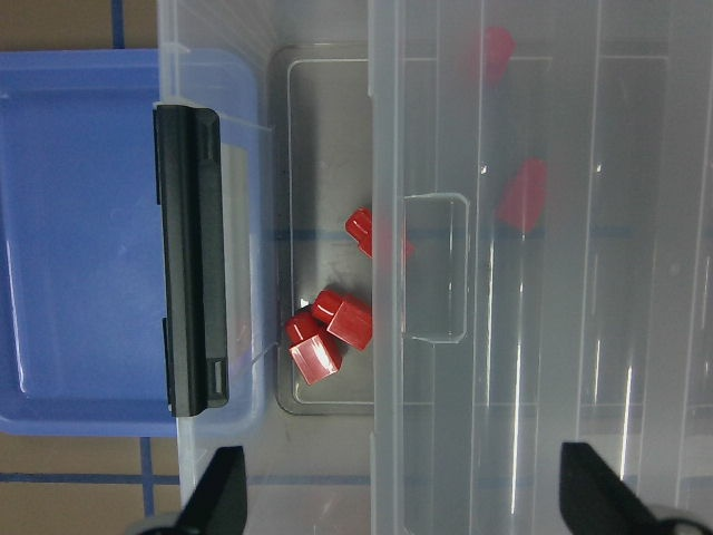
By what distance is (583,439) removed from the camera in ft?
0.919

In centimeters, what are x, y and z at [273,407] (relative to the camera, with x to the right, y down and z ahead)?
(-7.9, 12.7, 47.5)

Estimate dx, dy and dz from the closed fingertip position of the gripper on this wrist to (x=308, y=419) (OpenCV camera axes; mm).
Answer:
(-60, 82, 319)

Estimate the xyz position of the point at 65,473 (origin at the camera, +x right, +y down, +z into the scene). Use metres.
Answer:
(-0.284, 0.196, 0.496)

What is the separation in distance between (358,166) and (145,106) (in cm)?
18.8

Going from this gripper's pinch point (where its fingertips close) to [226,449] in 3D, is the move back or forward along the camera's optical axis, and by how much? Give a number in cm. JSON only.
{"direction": "back", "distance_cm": 1.8}

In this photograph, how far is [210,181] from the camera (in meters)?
0.292

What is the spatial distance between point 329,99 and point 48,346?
340 millimetres

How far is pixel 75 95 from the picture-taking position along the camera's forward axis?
44.1 centimetres

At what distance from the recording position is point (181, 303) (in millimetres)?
291

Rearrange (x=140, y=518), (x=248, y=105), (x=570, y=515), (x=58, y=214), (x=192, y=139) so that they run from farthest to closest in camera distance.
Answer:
(x=140, y=518) > (x=58, y=214) > (x=248, y=105) > (x=192, y=139) > (x=570, y=515)

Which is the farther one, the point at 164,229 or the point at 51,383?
the point at 51,383

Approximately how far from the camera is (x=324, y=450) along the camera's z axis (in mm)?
483

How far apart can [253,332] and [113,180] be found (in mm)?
187

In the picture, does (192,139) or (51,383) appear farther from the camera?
(51,383)

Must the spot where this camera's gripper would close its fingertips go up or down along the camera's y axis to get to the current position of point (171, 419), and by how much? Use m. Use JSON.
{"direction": "down", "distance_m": 0.077}

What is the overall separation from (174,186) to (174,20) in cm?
8.8

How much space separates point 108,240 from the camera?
45.9 centimetres

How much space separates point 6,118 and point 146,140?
12.4 centimetres

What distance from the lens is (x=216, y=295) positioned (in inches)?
11.86

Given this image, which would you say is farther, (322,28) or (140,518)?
(140,518)

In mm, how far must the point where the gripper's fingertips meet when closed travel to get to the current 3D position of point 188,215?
188

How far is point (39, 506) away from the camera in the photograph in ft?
1.651

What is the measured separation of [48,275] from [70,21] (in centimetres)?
22.0

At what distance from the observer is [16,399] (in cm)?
47.7

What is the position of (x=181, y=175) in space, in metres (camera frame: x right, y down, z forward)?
(-0.098, -0.052, 0.284)

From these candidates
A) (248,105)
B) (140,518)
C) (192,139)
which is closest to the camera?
(192,139)
